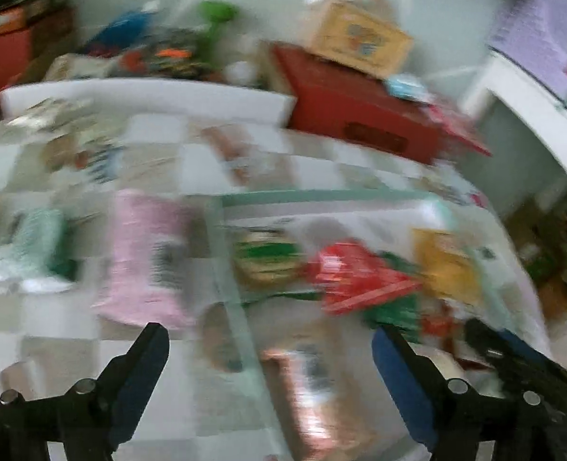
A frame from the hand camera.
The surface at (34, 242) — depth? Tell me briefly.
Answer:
The surface at (34, 242) has a depth from the camera of 15.0 centimeters.
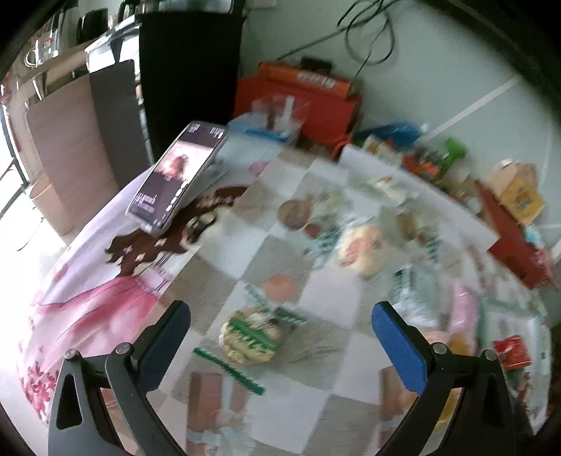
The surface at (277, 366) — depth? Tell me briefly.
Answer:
The surface at (277, 366) has a depth from the camera of 16.6 centimeters.
